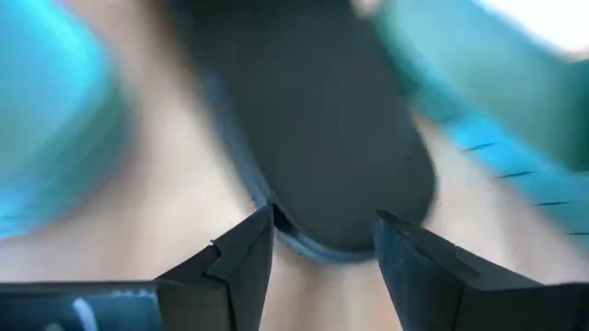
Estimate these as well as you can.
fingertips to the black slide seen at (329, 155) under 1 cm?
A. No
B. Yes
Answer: A.
